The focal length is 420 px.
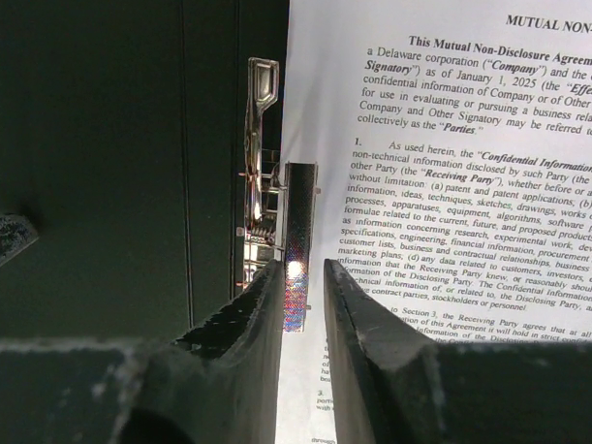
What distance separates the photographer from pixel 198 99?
15.5 cm

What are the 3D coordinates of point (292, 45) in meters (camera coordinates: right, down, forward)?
(-0.001, -0.060, 0.140)

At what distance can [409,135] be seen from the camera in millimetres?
146

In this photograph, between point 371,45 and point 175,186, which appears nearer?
point 371,45

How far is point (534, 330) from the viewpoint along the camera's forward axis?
17.1cm

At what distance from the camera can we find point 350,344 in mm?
77

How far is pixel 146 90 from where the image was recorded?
156mm

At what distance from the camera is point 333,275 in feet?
0.405

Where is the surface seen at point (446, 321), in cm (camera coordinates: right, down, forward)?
(6.4, 4.2, 17.5)

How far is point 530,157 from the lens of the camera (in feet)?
0.471

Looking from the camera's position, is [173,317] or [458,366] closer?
[458,366]

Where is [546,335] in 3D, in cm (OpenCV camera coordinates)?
(10.5, 4.8, 17.1)

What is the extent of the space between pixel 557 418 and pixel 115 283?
0.195 m

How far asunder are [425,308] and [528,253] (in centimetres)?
4.5

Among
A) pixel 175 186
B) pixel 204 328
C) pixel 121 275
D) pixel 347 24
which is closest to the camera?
pixel 204 328

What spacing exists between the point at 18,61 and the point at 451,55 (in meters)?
0.158

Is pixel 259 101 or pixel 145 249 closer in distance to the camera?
pixel 259 101

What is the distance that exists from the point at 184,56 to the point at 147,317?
0.396ft

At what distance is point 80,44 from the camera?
153 mm

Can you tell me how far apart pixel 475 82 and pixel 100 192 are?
0.496 feet

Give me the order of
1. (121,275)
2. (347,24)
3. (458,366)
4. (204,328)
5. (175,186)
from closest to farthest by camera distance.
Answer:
(458,366) < (204,328) < (347,24) < (175,186) < (121,275)

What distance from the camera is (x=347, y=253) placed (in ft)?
0.548

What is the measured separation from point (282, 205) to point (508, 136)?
84 millimetres
